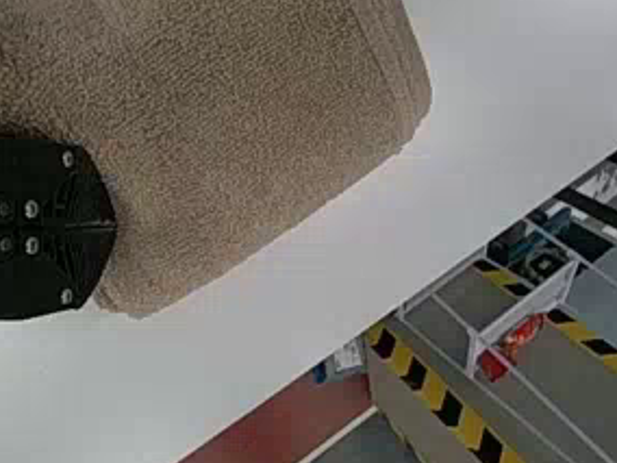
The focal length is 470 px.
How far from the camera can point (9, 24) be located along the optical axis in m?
0.15

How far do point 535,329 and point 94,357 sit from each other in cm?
192.7

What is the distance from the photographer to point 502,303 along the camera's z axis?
7.337 ft

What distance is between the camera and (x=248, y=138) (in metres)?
0.20

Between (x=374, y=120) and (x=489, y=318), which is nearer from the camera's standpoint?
(x=374, y=120)

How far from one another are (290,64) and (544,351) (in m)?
2.18

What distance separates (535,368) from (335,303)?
1.93 metres

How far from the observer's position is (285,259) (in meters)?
0.32

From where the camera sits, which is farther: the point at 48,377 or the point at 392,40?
the point at 48,377

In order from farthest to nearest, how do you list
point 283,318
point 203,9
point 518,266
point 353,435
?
1. point 353,435
2. point 518,266
3. point 283,318
4. point 203,9

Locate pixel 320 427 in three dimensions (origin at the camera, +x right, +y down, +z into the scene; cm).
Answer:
(5.9, 104.8, 255.0)

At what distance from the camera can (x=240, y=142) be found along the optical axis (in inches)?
7.93

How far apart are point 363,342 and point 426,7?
211.7cm

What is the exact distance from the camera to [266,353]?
1.193 feet

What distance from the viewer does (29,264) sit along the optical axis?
0.14m

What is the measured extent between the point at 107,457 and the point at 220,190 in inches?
9.19

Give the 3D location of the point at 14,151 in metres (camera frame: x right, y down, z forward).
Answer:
(-0.091, -0.025, 0.139)

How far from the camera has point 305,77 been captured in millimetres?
205

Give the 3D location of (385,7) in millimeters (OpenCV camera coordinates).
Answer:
(34, -100, 211)

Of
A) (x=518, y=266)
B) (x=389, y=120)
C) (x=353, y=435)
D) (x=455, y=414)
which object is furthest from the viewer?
(x=353, y=435)

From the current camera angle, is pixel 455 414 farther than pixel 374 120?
Yes

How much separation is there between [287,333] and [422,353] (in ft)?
6.15

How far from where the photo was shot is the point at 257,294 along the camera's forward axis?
1.052ft
